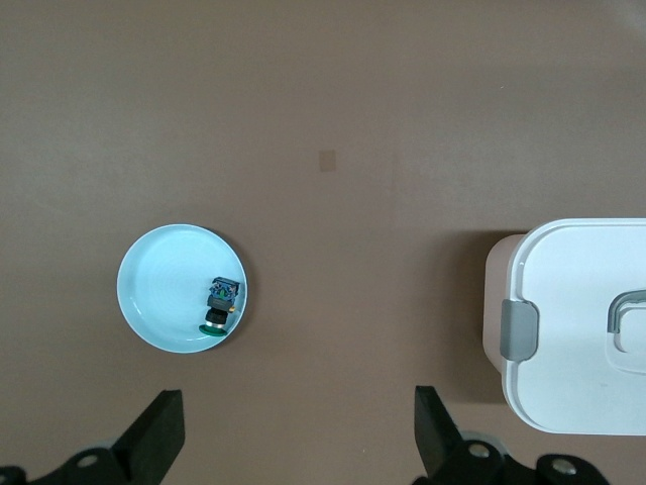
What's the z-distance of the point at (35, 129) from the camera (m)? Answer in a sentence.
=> From the lens, the point at (35, 129) is about 0.56 m away.
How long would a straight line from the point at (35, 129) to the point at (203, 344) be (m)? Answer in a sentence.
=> As the crow flies, the point at (35, 129) to the point at (203, 344) is 0.39 m.
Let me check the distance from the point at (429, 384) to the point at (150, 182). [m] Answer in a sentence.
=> The point at (429, 384) and the point at (150, 182) sit about 0.50 m from each other.
